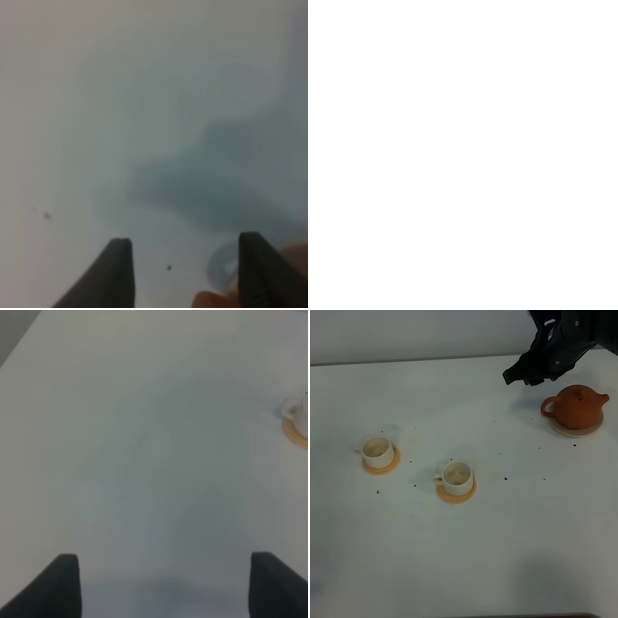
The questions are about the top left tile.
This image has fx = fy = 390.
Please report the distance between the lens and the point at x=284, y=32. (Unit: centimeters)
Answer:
25
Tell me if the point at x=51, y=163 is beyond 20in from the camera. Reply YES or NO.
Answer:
NO
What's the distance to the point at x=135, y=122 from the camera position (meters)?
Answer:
0.24
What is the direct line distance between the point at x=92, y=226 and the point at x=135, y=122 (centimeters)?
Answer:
7
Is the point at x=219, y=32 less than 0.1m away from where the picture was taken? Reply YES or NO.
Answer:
NO
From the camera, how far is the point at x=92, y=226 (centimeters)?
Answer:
23
